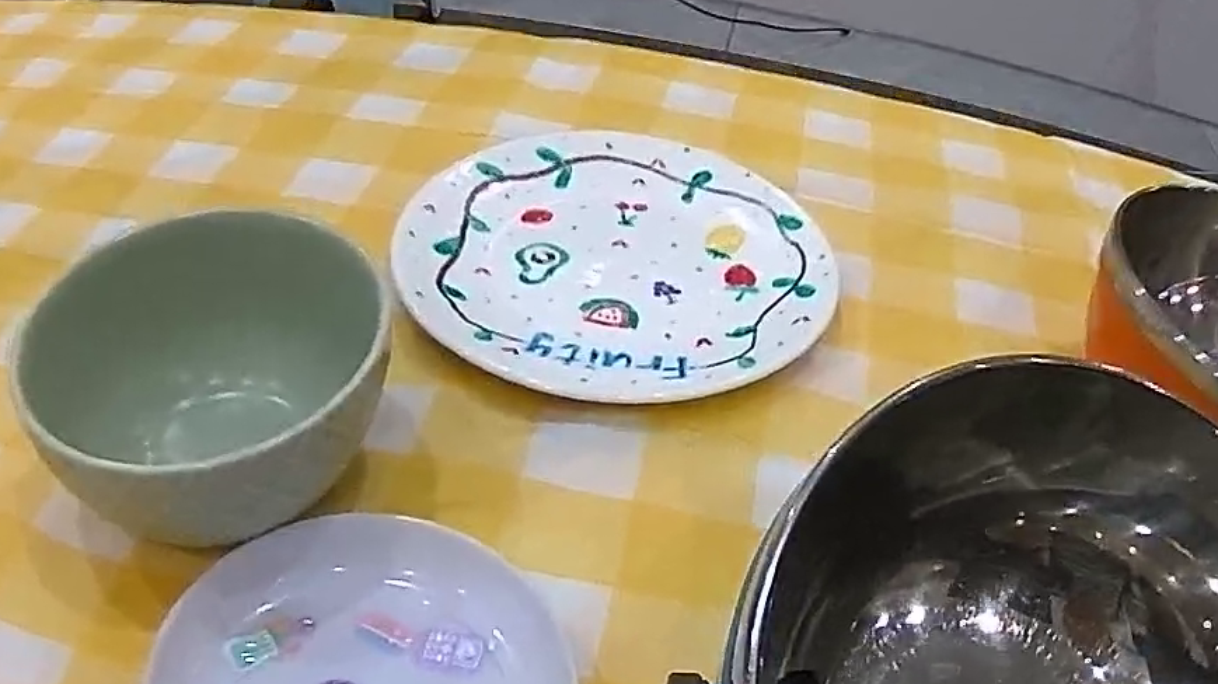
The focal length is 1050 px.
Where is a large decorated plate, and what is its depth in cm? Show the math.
Location: (628, 269)
Edges: (393, 241), (835, 294)
Apparent span = √((835 - 393)² + (294 - 241)²) = 445 px
Physical span ≈ 14.4 cm
Depth = focal length · physical span / apparent span = 1050 · 14.4 / 445 = 34.0 cm
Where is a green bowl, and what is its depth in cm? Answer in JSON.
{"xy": [201, 370], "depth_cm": 25.7}
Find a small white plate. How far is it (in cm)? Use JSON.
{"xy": [341, 637], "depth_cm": 22.6}
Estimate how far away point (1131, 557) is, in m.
0.18
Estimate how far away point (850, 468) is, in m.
0.16
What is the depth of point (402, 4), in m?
1.26
